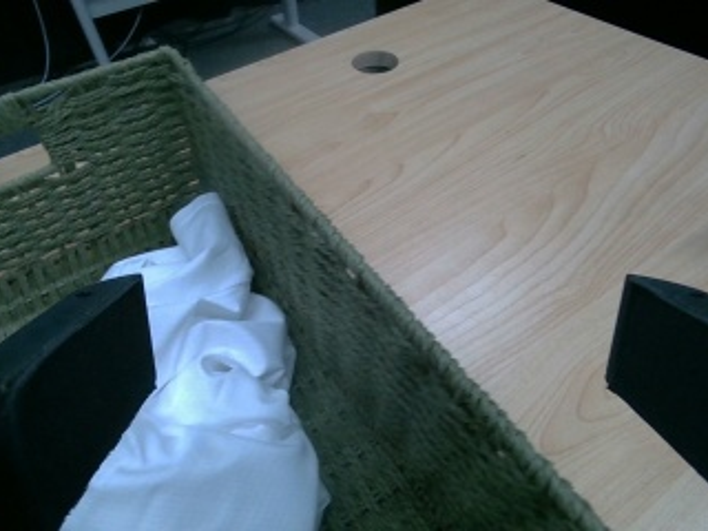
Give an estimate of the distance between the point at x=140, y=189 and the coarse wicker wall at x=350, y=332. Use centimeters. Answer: 22cm
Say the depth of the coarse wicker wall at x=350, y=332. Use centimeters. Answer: 21cm
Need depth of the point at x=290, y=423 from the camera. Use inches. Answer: 8in
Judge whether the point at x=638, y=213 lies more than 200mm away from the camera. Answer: yes
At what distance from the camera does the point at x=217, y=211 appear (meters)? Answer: 0.29m
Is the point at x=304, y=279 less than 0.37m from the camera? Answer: yes
